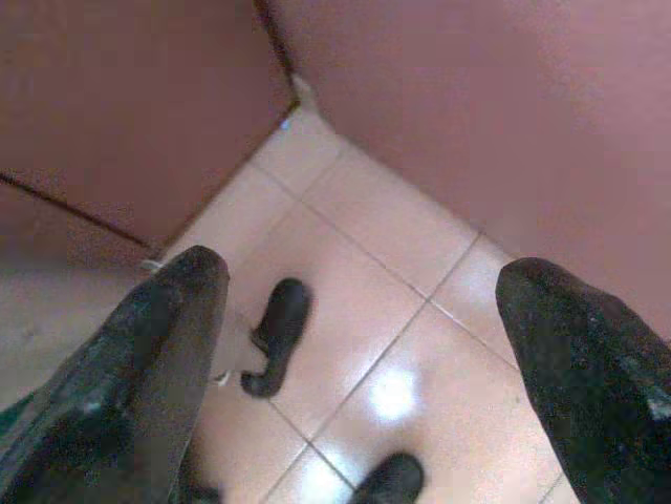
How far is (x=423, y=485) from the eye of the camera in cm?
59.7

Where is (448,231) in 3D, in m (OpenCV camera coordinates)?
(0.183, -0.020, 0.688)

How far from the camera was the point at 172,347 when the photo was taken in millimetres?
69

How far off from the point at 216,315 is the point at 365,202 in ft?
2.104

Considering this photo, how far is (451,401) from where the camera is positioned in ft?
2.101

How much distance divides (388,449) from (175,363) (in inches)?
25.27

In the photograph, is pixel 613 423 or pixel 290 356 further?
pixel 290 356

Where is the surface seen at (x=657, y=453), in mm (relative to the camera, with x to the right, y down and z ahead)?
(42, 28, 55)

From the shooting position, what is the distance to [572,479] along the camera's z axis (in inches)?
2.85

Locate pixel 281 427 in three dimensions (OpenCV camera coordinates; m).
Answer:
(-0.088, 0.298, 0.682)

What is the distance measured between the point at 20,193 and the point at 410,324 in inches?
22.05

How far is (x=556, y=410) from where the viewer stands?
7.7cm

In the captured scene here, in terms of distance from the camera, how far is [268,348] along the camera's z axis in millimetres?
639

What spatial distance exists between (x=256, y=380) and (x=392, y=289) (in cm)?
25.8

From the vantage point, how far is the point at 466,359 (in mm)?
650

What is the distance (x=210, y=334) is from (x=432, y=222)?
635 mm

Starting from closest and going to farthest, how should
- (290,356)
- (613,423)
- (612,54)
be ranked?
(613,423) → (612,54) → (290,356)

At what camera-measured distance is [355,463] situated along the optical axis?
637 millimetres

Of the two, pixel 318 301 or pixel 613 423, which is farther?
pixel 318 301

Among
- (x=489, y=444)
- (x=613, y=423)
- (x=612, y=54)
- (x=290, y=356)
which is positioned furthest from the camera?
(x=290, y=356)

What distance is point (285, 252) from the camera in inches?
29.35

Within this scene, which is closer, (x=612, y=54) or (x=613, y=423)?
(x=613, y=423)

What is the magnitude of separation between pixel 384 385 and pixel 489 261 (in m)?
0.256
